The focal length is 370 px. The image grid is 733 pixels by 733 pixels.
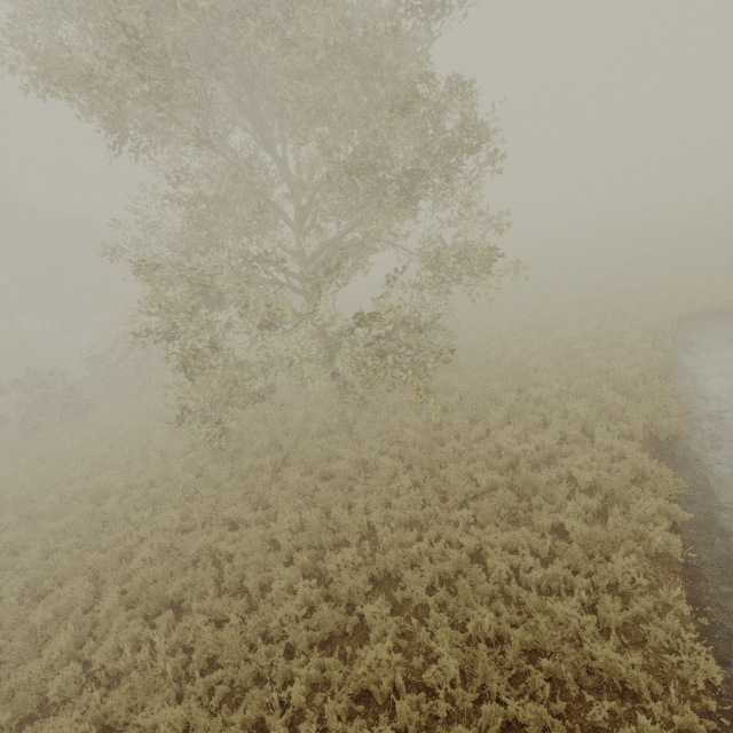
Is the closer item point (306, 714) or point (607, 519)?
point (306, 714)

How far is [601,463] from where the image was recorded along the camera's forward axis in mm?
8516

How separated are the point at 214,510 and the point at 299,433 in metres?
3.53

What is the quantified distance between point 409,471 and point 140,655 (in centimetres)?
638

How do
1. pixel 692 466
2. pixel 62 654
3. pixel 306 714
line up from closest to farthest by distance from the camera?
pixel 306 714 < pixel 62 654 < pixel 692 466

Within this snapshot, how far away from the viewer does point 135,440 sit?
1435 centimetres

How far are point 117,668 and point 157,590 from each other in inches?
49.1

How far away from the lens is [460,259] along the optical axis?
33.4 ft

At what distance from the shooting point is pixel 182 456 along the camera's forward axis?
12.5 m

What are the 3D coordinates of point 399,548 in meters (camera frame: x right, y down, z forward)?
(0.68, 3.79, 7.66)

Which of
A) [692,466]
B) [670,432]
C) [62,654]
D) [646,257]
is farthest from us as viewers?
[646,257]

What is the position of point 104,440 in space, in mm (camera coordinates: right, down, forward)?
(-11280, 3184, 15797)

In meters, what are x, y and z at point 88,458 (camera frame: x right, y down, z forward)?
(-10.94, 3.63, 14.44)

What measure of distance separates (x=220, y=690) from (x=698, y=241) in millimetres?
32204

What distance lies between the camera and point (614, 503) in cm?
745

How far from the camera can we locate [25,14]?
8.88 meters

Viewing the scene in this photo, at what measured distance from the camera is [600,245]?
29.2 meters

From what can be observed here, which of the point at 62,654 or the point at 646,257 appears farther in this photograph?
the point at 646,257

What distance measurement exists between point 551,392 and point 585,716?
8.12 metres

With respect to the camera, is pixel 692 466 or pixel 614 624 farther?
pixel 692 466

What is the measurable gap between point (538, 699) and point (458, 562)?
7.58 ft

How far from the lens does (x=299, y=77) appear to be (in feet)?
27.6

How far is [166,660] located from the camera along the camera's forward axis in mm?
6406
